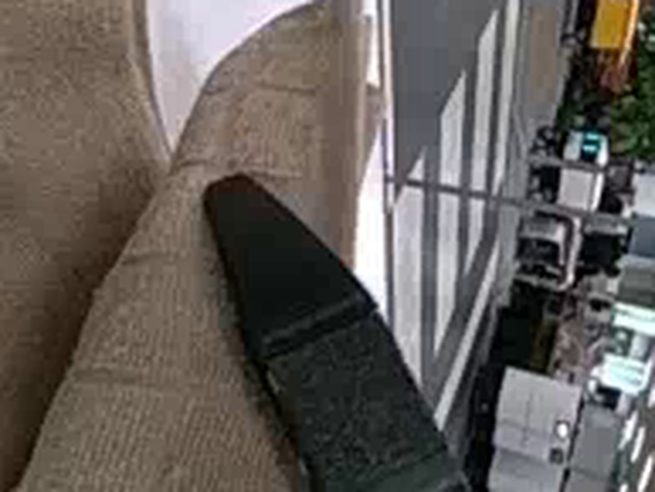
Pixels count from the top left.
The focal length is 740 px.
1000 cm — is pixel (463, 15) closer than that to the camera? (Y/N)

Y.

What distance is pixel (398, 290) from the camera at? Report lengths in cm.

About 466.3 cm.

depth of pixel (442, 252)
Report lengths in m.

About 5.538 m.

